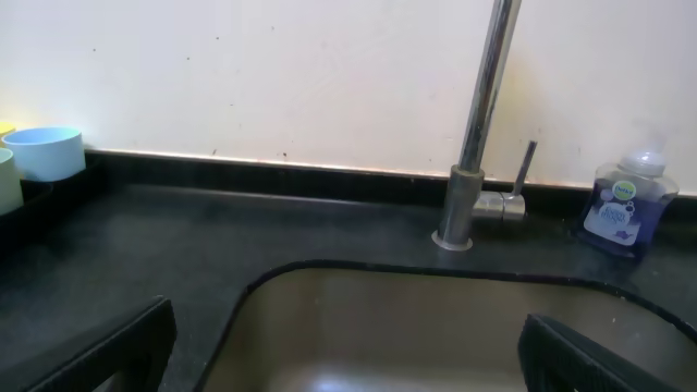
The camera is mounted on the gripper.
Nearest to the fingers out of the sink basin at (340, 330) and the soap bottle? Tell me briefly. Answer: The nearer one: the sink basin.
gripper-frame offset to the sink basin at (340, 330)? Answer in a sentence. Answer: Shift 12 millimeters to the left, 240 millimeters down and 210 millimeters forward.
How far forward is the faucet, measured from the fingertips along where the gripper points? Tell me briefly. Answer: Around 260 millimeters to go.
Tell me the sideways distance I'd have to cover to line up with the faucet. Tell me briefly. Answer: 125 millimeters to the right or so.
